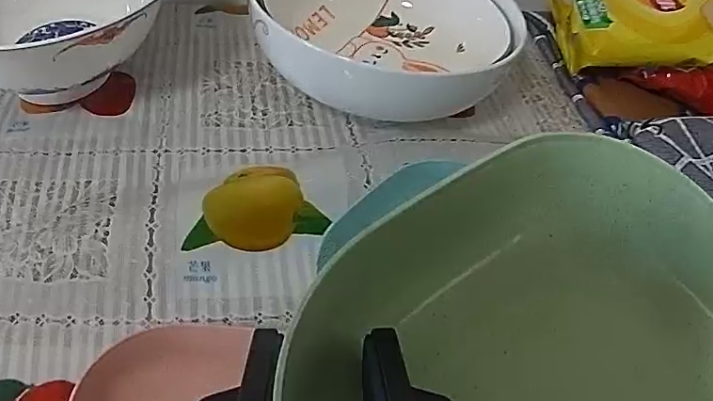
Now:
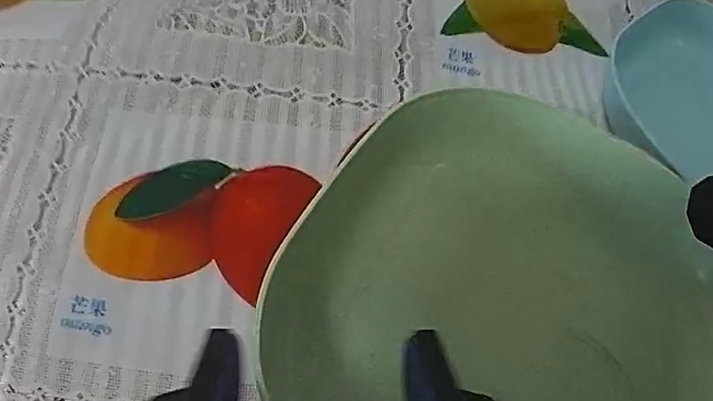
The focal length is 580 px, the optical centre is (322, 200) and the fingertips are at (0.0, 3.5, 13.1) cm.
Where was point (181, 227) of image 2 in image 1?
out of view
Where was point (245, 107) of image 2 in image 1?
[34, 335]
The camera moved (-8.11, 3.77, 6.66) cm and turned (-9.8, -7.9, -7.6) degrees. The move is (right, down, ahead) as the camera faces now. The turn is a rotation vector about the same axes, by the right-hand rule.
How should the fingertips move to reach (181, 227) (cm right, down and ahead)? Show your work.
Match in image 1: out of view, so can't triangulate
Estimated depth ~ 18.4 cm
Right of the camera = (x - centre x) * depth / focal length = (181 - 322) * 18.4 / 580 = -4.5 cm
Down from the camera = (y - centre y) * depth / focal length = (227 - 200) * 18.4 / 580 = 0.9 cm
Offset = (right, down, depth) - fingertips = (-4.5, 0.9, 18.4) - (0.0, 3.5, 13.1) = (-4.5, -2.6, 5.3) cm
Is that point where the fingertips would close? no
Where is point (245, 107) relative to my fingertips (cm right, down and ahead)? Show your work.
Match in image 1: (34, 335)
Lens distortion: too large to triangulate
Estimated depth ~ 21.1 cm
Right of the camera = (x - centre x) * depth / focal length = (245 - 322) * 21.1 / 580 = -2.8 cm
Down from the camera = (y - centre y) * depth / focal length = (107 - 200) * 21.1 / 580 = -3.4 cm
Offset = (right, down, depth) - fingertips = (-2.8, -3.4, 21.1) - (0.0, 3.5, 13.1) = (-2.8, -6.9, 8.0) cm
Is that point where the fingertips would close? no
